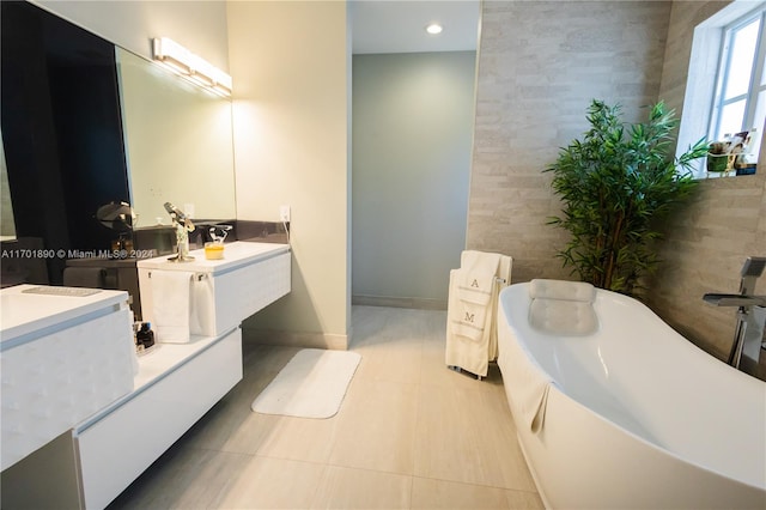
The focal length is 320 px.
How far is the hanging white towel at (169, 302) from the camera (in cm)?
166.2
